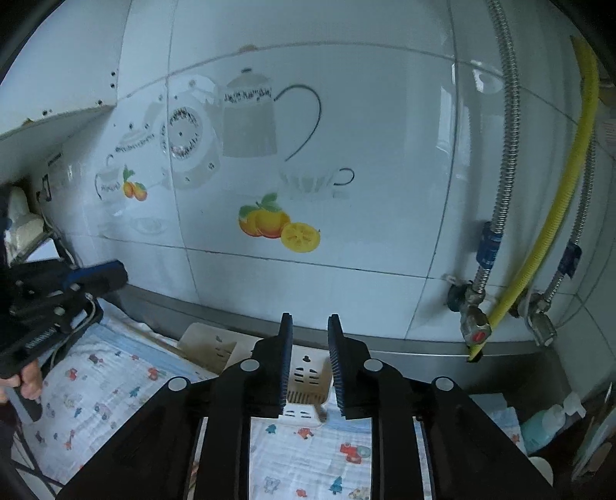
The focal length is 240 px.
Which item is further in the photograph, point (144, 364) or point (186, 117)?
point (144, 364)

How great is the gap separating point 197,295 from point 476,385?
518 mm

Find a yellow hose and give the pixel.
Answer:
[558,215]

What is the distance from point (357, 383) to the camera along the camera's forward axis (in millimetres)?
74

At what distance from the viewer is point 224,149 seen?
0.763 feet

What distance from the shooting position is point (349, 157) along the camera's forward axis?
21.3cm

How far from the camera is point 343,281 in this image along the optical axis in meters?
0.286

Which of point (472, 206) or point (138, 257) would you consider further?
point (138, 257)

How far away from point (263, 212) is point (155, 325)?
365 millimetres

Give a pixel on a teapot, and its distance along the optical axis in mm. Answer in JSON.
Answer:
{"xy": [250, 115], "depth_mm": 208}

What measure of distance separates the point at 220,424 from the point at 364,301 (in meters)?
0.262

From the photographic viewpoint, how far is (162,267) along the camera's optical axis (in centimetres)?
35.2

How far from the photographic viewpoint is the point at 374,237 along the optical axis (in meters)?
0.249

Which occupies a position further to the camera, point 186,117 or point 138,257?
point 138,257

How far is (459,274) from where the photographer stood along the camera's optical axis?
0.244 m

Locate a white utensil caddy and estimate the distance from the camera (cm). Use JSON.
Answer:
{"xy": [308, 379], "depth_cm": 26.8}

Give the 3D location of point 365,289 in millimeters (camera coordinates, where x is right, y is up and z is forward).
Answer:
(73, -35, 285)

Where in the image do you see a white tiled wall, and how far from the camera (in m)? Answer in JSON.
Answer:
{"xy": [347, 192], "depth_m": 0.232}

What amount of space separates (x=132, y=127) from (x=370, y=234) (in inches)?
14.31

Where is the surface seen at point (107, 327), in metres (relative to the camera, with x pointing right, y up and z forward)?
(-0.502, -0.166, 0.424)

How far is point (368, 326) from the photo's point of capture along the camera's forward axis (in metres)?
0.314
